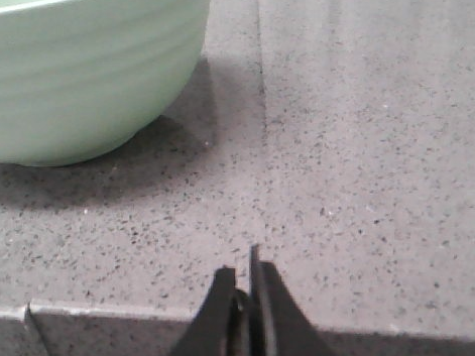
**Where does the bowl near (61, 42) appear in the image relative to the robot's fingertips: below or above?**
above

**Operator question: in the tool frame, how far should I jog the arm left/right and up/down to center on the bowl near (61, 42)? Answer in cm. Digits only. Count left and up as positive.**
7.2, 4.8

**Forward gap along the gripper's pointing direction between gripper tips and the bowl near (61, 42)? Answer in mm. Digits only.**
98

